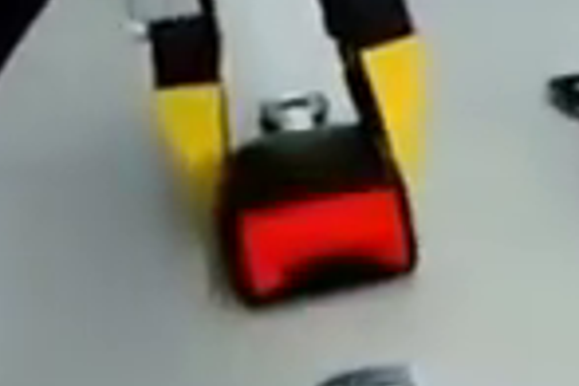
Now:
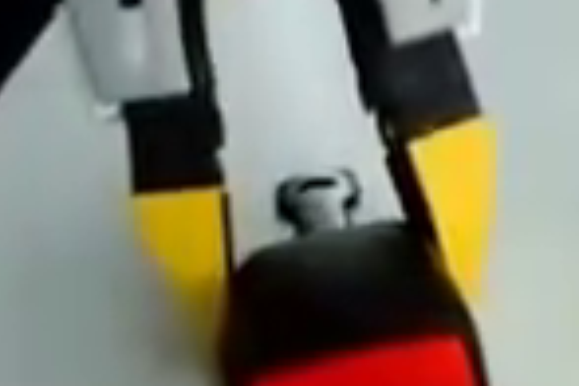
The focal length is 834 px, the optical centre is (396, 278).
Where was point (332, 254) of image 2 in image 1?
[304, 145]
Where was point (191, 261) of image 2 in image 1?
[196, 142]
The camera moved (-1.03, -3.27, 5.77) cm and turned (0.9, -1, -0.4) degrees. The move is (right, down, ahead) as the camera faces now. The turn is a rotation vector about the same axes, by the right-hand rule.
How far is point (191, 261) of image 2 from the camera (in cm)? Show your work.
Match in image 1: (196, 142)
Lens distortion: too large to triangulate
Depth by eye ≈ 18.9 cm
